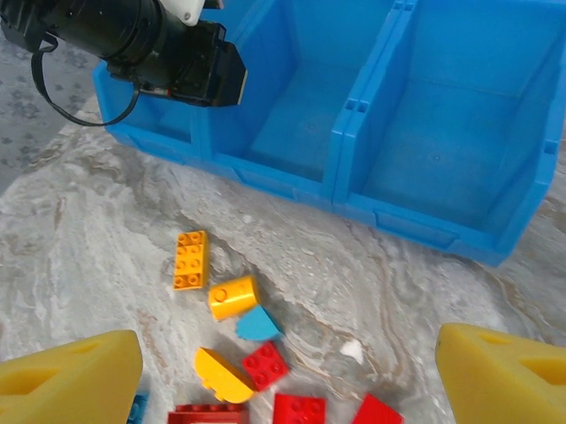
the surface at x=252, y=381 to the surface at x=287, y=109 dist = 31.4 cm
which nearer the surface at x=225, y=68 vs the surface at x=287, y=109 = the surface at x=225, y=68
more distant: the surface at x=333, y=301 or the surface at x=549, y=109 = the surface at x=333, y=301
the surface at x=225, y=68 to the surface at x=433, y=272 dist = 27.0 cm
